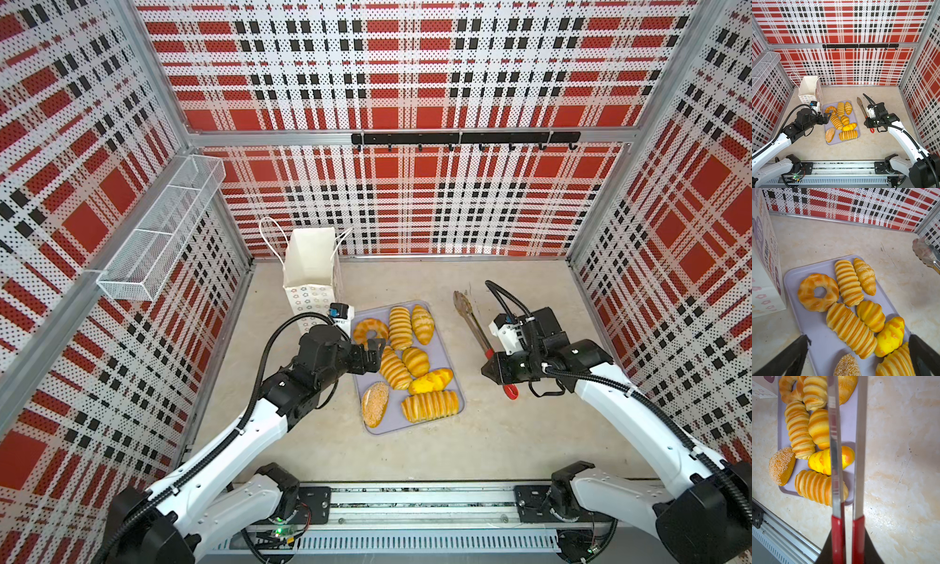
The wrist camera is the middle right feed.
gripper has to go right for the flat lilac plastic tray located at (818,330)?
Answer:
No.
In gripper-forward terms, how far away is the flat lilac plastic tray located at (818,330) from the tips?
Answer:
Roughly 12.0 centimeters.
